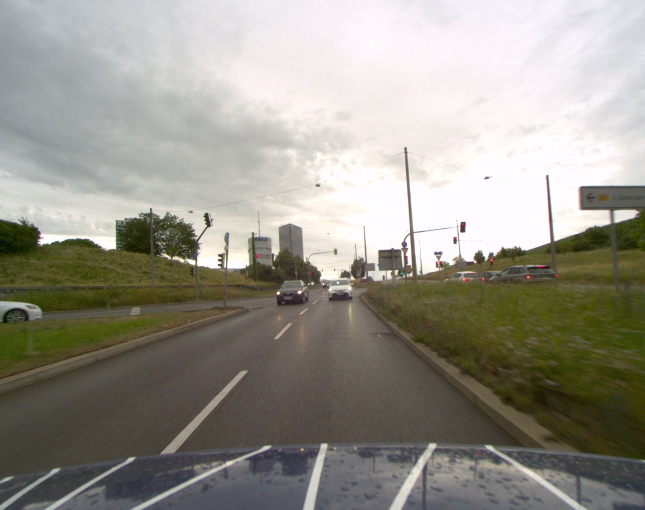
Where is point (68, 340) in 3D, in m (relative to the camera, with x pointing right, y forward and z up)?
(-7.20, 8.97, -2.43)

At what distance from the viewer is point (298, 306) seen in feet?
65.3

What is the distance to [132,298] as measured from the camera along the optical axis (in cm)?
2477

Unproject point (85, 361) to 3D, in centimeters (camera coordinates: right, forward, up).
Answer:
(-495, 655, -222)

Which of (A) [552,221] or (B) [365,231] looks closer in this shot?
(A) [552,221]

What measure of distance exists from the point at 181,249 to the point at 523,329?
66681 millimetres

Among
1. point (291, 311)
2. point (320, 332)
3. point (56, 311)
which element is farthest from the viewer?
point (56, 311)

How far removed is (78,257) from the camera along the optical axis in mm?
44537

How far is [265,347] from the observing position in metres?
7.97

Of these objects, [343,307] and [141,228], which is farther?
[141,228]

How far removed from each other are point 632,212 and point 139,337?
13743 millimetres

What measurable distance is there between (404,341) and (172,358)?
5.42 metres

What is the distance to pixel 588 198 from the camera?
813 centimetres

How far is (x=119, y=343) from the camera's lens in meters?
8.31

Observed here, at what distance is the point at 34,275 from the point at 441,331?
44669 millimetres

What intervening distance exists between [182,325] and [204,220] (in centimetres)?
1391

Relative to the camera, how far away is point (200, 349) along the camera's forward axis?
8.17m

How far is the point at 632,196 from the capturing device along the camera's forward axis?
8237mm

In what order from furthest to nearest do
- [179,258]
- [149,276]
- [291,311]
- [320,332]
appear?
1. [179,258]
2. [149,276]
3. [291,311]
4. [320,332]

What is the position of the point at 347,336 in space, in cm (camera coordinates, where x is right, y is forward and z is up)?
(71, 910, -237)

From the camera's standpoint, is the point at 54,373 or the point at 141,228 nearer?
the point at 54,373

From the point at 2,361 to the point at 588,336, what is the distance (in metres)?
10.5

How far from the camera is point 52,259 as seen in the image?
40.7 meters
